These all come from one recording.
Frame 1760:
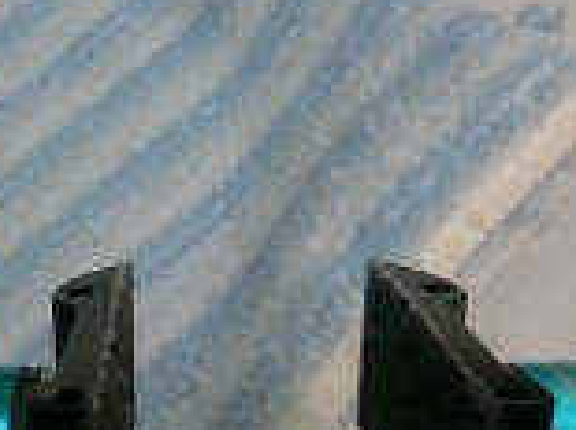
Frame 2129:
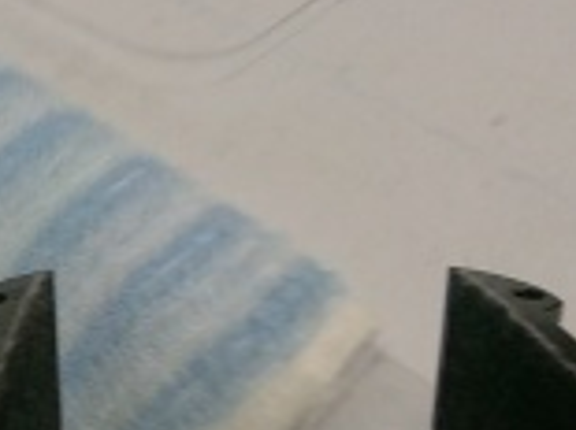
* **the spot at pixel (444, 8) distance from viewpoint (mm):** 225
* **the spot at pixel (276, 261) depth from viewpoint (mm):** 132
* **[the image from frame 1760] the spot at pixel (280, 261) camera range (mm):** 162
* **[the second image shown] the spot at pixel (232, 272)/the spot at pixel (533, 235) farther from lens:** spot at pixel (533, 235)
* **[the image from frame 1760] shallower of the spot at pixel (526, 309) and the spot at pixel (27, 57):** spot at pixel (526, 309)
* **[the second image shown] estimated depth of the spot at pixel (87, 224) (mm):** 137
